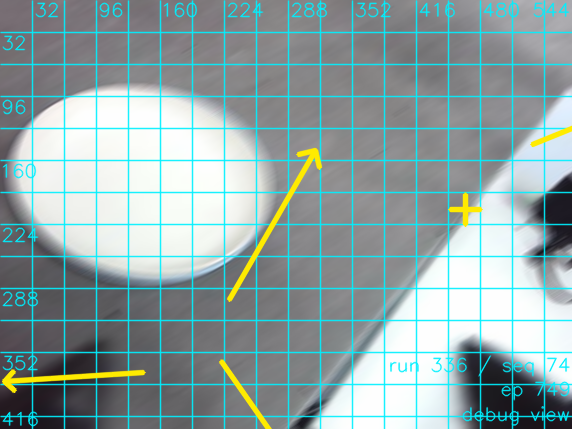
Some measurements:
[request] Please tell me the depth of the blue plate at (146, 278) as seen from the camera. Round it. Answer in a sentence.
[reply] It's roughly 40 centimetres from the lens.
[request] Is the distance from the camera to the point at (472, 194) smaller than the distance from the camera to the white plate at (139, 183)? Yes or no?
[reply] No
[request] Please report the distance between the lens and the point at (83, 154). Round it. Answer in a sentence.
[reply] I'd estimate 45 centimetres.
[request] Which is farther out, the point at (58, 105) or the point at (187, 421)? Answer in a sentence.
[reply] The point at (58, 105) lies farther out.
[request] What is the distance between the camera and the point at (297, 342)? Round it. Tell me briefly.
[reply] About 41 centimetres.
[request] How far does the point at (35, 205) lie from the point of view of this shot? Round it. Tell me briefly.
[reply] Depth: 41 centimetres.
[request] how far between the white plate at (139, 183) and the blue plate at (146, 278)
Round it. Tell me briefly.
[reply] Just about 10 centimetres.
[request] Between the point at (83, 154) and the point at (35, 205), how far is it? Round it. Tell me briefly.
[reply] Somewhere around 6 centimetres.
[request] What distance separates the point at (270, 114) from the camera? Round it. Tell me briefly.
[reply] Depth: 54 centimetres.
